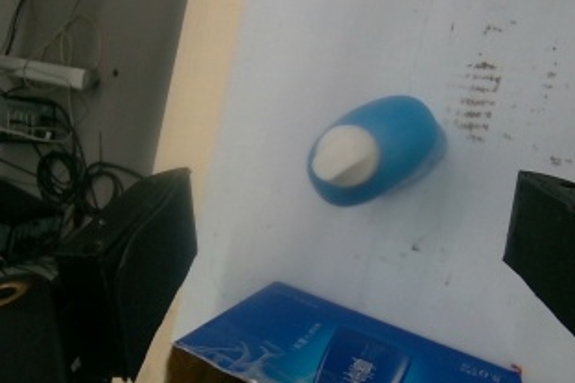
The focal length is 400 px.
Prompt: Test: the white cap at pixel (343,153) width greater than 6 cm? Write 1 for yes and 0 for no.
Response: 0

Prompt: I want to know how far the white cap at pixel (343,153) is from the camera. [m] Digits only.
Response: 0.209

